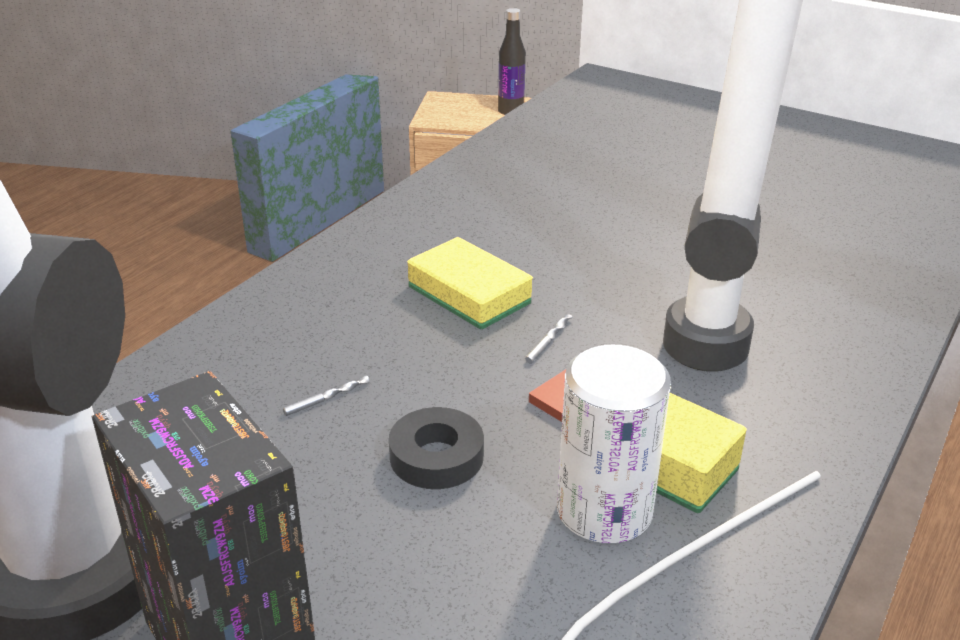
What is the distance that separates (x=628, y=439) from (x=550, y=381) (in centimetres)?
19.4

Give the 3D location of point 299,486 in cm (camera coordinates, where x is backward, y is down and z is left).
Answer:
(-73.5, 11.9, 12.9)

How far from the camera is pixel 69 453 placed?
0.583 meters

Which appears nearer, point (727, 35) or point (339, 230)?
point (339, 230)

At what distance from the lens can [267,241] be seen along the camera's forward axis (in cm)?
276.4

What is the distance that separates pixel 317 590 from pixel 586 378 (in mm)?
218

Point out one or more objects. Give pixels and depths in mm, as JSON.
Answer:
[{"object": "sponge", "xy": [470, 282], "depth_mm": 909}]

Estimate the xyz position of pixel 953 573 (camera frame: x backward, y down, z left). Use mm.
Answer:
(-1893, 465, -868)

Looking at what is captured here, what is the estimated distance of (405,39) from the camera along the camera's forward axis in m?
2.870

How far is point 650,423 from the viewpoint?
2.082ft

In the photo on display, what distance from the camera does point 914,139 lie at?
4.058ft

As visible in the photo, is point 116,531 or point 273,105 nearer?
point 116,531

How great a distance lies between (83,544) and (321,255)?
443 millimetres

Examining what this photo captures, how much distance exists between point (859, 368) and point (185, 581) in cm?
58.5

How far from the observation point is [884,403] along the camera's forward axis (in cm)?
81.7

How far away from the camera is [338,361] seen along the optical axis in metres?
0.860

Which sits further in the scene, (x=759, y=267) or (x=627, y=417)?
(x=759, y=267)

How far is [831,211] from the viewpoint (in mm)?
1084
